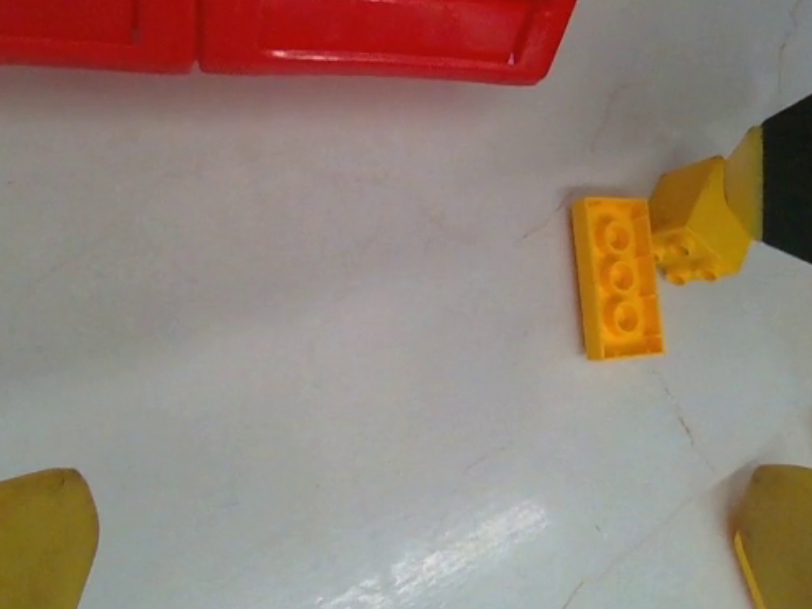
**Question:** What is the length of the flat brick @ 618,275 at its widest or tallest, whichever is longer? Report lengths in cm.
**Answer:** 6.4 centimeters, roughly.

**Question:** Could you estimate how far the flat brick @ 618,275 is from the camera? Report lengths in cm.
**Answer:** I'd say 26.1 centimeters.

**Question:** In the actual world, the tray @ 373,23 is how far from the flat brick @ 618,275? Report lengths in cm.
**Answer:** About 13.9 centimeters.

